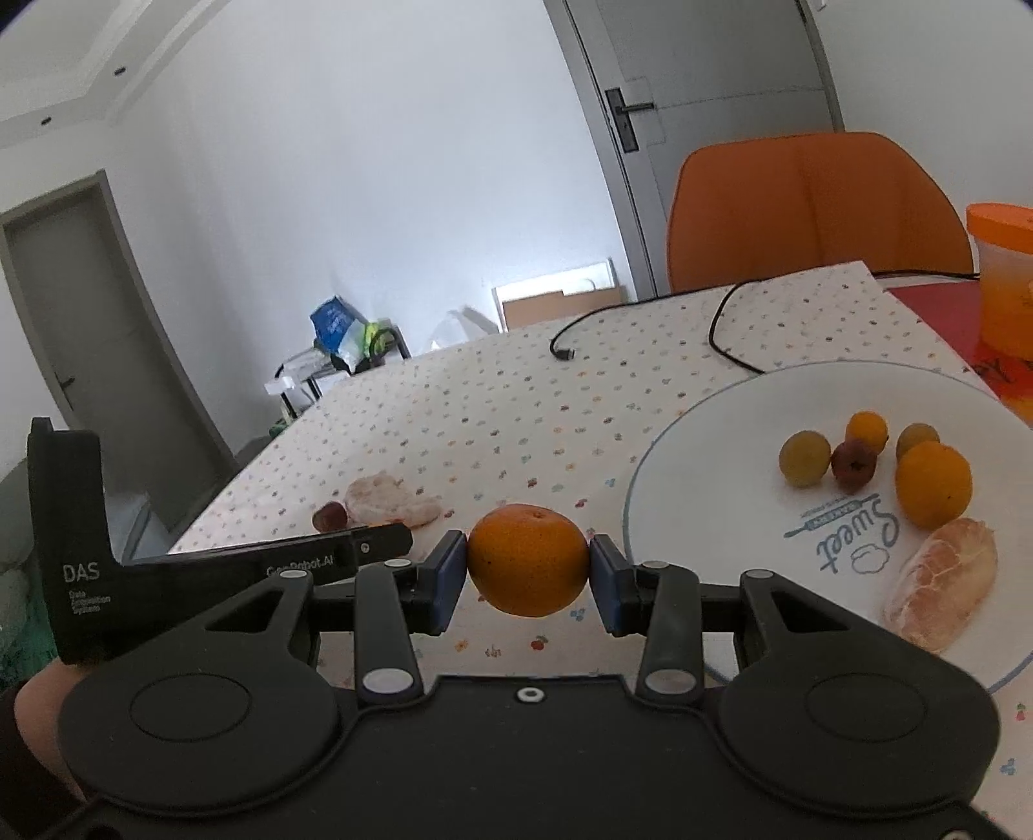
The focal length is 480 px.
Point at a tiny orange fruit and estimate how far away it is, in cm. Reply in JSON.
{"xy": [525, 552], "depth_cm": 12.2}
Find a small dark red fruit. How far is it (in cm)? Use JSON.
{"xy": [855, 462], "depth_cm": 18.9}
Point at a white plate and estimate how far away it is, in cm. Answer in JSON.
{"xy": [711, 506], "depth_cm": 21.1}
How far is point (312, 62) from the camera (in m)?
1.377
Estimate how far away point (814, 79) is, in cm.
108.1
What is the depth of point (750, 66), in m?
1.128
